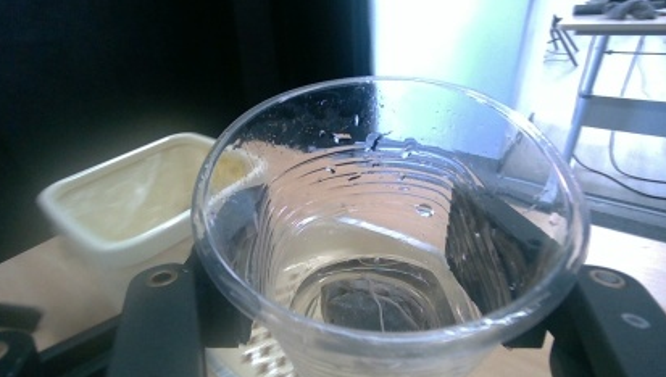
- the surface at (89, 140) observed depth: 108.5 centimeters.
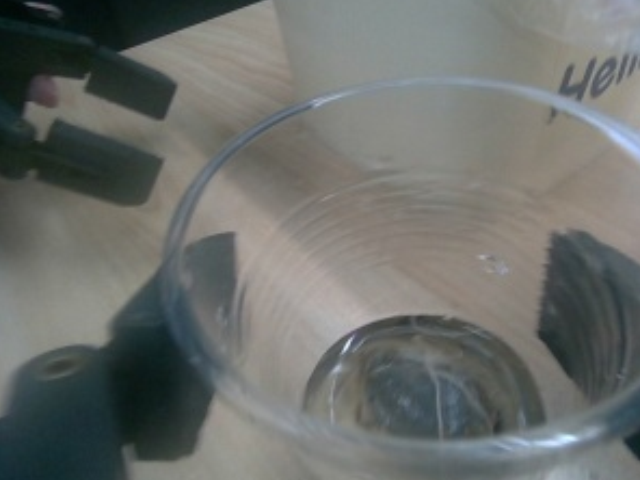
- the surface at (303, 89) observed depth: 24.6 centimeters.
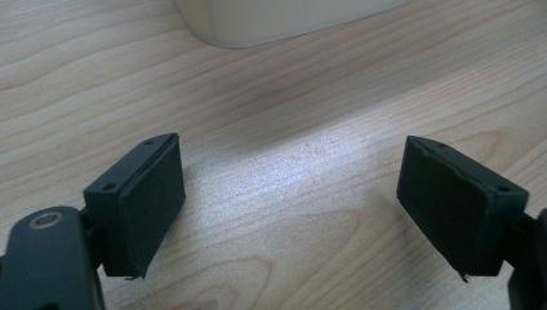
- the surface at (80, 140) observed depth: 11.5 centimeters.
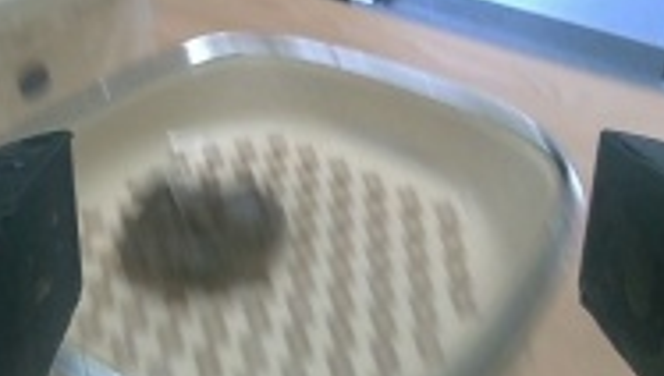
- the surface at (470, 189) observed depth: 23.2 centimeters.
